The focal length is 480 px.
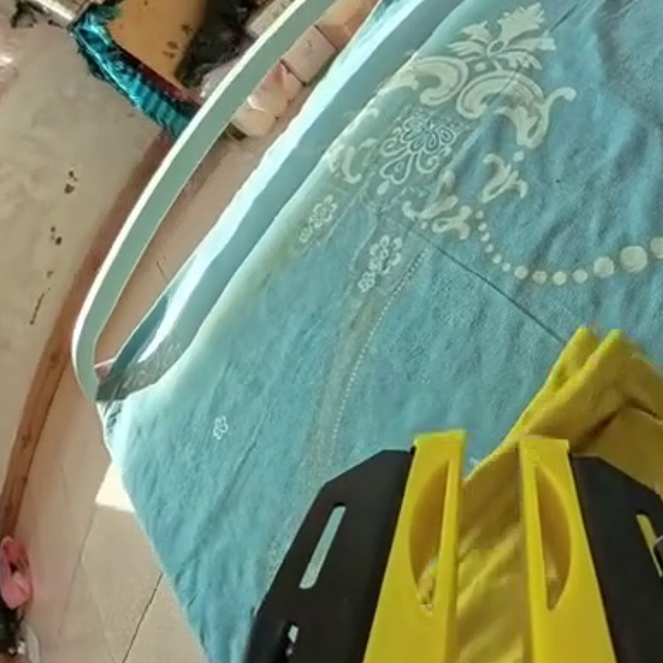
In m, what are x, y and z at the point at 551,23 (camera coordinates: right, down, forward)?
(0.215, -0.370, 0.472)

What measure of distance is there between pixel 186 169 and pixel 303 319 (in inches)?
12.61

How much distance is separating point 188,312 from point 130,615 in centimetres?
180.7

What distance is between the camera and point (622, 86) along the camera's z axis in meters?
0.382

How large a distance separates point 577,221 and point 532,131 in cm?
12.3

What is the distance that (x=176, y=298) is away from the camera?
0.764 meters

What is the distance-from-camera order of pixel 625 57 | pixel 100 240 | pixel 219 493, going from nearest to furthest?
pixel 625 57, pixel 219 493, pixel 100 240

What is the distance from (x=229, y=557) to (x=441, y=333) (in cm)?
33.3

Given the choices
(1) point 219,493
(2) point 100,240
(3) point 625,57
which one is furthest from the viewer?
(2) point 100,240

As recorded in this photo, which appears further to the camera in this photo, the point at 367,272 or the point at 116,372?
the point at 116,372

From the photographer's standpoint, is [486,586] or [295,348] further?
[295,348]

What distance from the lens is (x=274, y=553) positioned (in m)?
0.457

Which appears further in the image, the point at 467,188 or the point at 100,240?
the point at 100,240

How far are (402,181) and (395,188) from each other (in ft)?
0.034

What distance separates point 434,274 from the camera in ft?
1.457

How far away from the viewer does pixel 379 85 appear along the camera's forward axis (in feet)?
2.051

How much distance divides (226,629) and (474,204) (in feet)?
1.672

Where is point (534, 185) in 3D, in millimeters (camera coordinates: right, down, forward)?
(172, -139, 407)

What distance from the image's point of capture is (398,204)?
1.676ft

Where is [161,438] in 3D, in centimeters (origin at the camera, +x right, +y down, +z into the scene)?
(-24.1, 13.4, 66.2)

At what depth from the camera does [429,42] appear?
59.7 cm

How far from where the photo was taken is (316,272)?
558 millimetres

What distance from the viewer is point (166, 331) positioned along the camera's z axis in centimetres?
74.9
